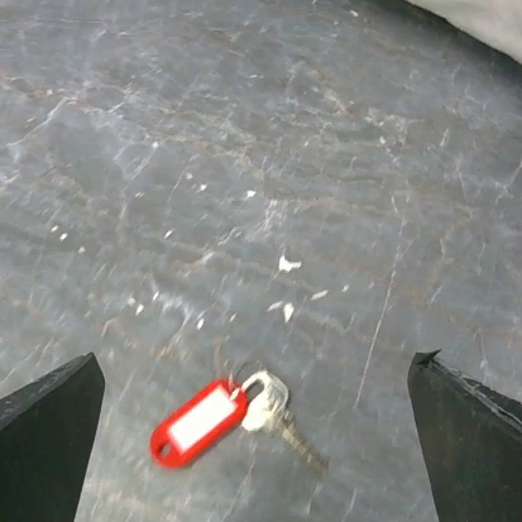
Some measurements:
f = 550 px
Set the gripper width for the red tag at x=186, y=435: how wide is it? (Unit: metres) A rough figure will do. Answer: 0.02m
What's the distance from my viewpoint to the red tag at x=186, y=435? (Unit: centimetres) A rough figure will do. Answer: 24cm
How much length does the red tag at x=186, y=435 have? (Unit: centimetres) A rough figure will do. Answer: 5cm
